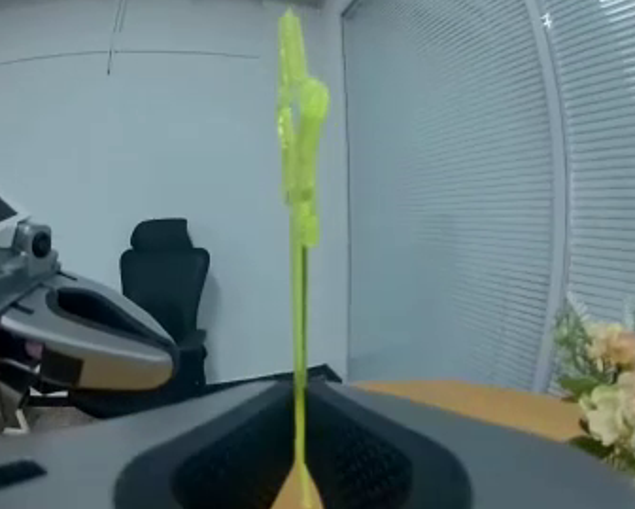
Of pixel x=80, y=197 and pixel x=490, y=339, the one in front from the camera's view is pixel x=490, y=339.
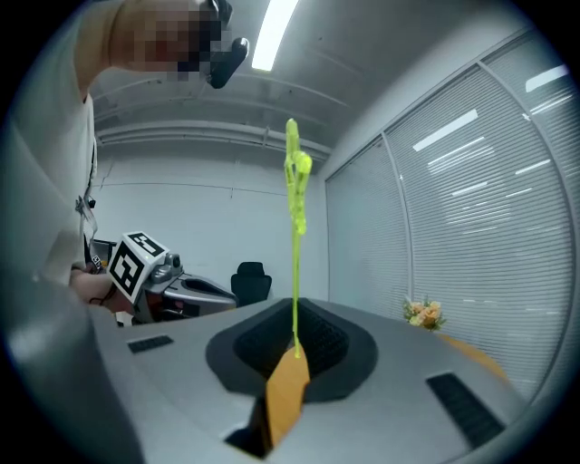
Of pixel x=252, y=331 and pixel x=241, y=283, the one in front from the camera's view is pixel x=252, y=331.
